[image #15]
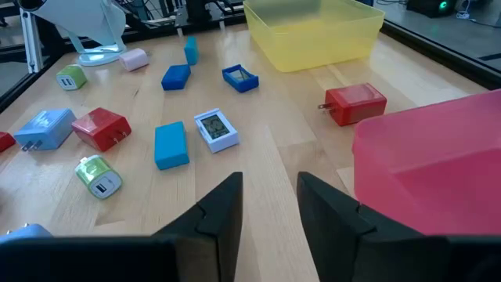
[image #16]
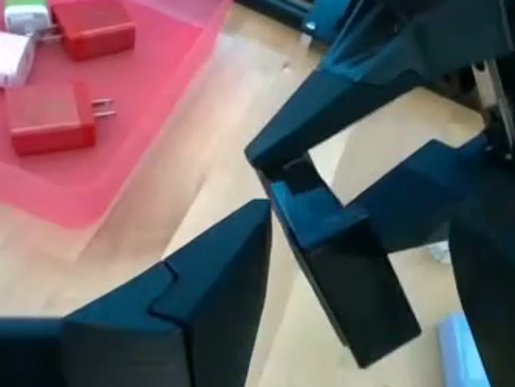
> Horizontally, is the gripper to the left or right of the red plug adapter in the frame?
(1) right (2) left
(1) right
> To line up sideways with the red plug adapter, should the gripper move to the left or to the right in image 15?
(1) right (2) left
(2) left
